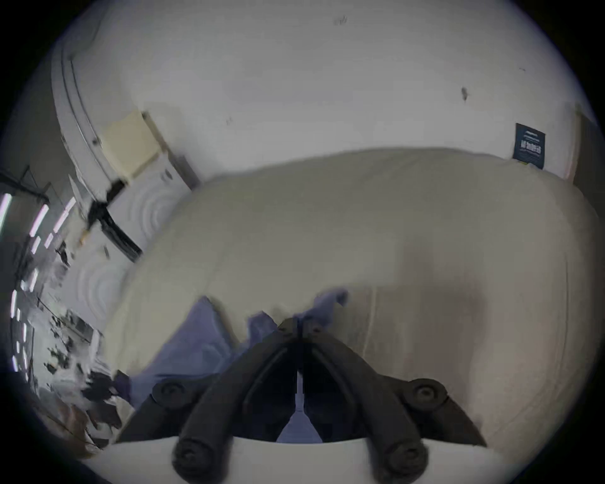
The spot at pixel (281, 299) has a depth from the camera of 0.268 m.
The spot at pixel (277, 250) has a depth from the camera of 0.346 m.
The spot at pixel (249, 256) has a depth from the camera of 0.366 m.
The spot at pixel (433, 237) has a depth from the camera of 0.235 m.
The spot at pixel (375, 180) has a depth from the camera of 0.389 m.
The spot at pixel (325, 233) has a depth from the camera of 0.330 m.
